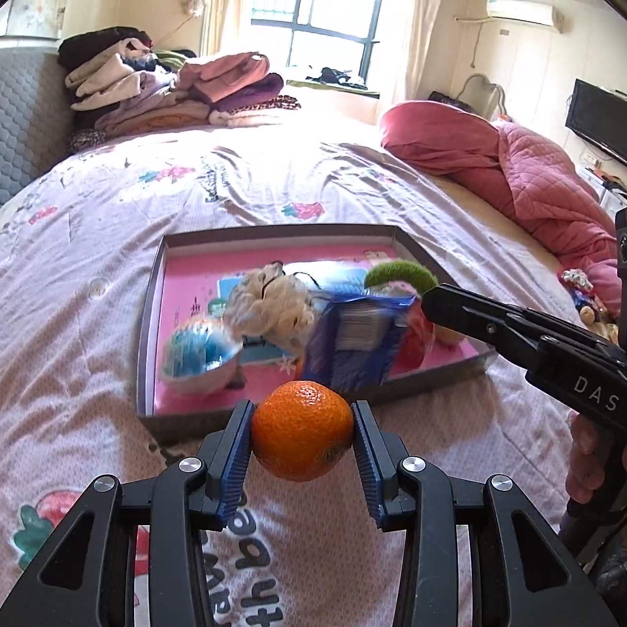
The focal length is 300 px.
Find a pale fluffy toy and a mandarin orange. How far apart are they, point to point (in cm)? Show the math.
Pale fluffy toy: pixel (271, 304), depth ~ 21.0 cm
Mandarin orange: pixel (303, 429), depth ~ 9.6 cm
Gap in the image plane ~ 5.7 cm
Depth gap = 21.0 - 9.6 = 11.4 cm
Total distance = sqrt(gap in the image plane**2 + depth gap**2) = sqrt(5.7**2 + 11.4**2) = 12.7 cm
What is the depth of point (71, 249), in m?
0.300
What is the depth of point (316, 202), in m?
0.459
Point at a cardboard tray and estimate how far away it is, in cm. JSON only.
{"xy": [151, 309], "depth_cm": 23.0}
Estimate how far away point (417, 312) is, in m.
0.218
